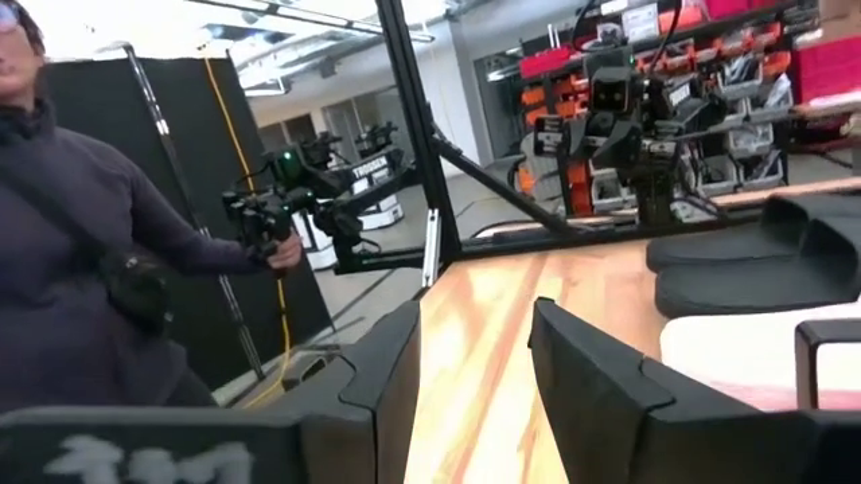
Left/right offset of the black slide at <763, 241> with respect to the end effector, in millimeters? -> right by 296
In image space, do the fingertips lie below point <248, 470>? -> no
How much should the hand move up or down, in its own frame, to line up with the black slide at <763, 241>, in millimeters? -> down by 82
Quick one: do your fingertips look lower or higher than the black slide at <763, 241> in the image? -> lower
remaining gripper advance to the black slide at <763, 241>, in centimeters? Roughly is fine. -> 28
